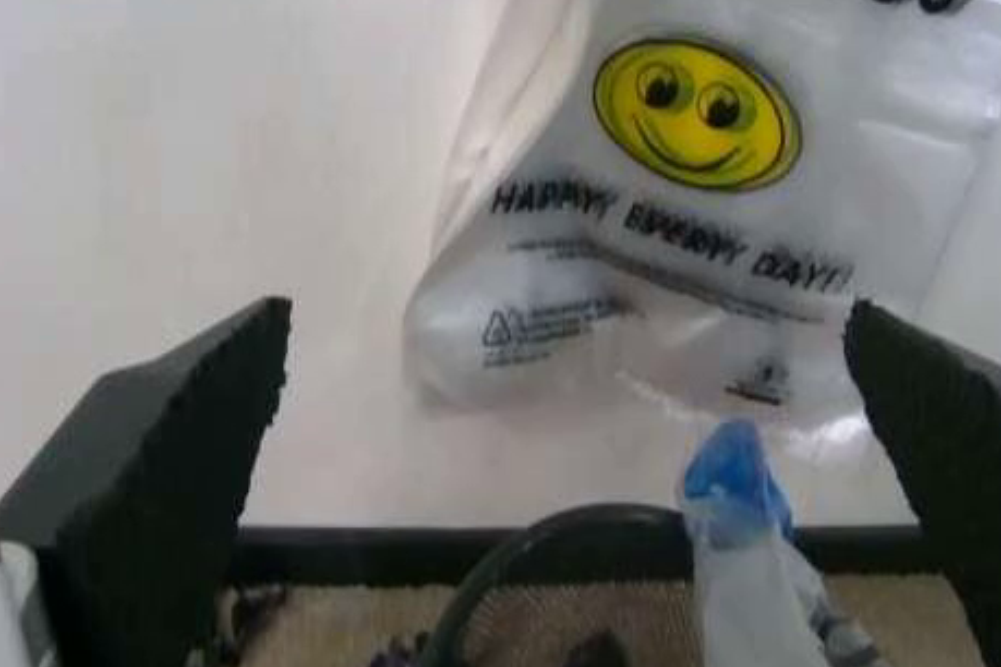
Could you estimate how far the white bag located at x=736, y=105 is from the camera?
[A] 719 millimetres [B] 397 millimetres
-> [B] 397 millimetres
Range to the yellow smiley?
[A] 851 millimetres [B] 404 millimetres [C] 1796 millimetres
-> [B] 404 millimetres
